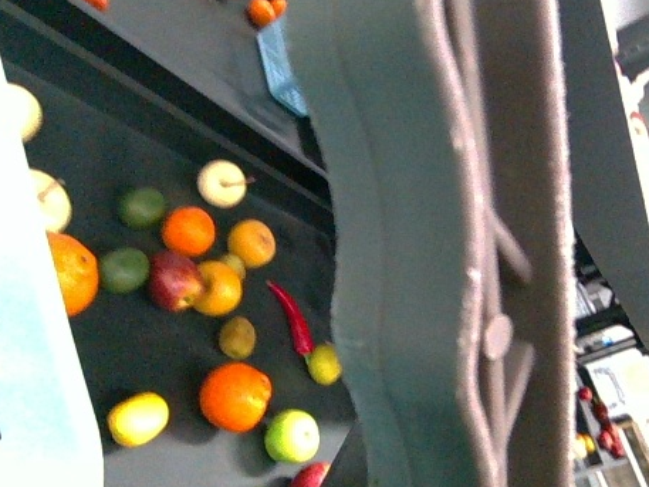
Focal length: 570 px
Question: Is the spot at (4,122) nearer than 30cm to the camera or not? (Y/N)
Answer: Y.

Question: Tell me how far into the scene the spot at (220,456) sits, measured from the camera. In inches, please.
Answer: 30.2in.

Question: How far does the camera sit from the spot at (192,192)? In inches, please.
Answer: 38.6in.

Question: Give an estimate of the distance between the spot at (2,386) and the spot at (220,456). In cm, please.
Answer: 59.3cm.

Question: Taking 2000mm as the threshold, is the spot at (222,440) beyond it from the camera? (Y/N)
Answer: N.

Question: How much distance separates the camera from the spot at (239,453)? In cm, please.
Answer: 79.5cm.

